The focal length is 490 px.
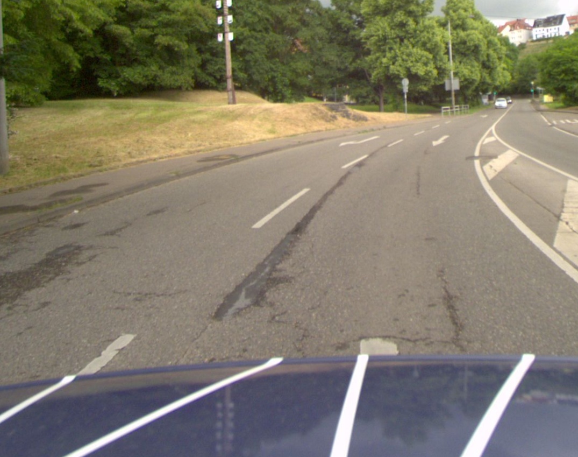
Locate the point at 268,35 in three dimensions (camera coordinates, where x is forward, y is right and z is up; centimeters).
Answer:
(4765, -213, 1928)

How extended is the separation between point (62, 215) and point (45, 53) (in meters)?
22.3

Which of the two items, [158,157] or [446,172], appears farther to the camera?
[158,157]

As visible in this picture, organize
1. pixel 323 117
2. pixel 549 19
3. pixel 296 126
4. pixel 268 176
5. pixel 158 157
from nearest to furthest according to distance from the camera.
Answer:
pixel 268 176 → pixel 158 157 → pixel 296 126 → pixel 323 117 → pixel 549 19

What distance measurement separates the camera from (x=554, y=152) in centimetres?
1387

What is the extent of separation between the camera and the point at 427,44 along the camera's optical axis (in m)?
40.9

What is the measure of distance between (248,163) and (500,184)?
755cm

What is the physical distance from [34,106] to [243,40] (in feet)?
77.4

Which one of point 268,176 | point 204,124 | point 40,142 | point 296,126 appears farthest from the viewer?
point 296,126

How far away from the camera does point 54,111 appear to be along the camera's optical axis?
82.4ft

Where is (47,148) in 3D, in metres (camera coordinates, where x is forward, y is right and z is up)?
(15.58, -7.01, 2.46)

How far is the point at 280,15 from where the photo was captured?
55507 mm

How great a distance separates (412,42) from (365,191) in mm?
36461

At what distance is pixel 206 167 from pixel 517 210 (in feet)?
27.5

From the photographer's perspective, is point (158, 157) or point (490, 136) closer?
point (158, 157)

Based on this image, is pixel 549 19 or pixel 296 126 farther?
pixel 549 19

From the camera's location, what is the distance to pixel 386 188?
9.64m

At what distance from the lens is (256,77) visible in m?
47.0

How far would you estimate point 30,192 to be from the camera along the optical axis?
10.5 m

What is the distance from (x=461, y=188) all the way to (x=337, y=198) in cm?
241

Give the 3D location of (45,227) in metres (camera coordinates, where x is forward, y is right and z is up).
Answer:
(7.84, -3.40, 0.09)

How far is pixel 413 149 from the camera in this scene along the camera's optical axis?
54.1 feet

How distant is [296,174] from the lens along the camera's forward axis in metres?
11.9
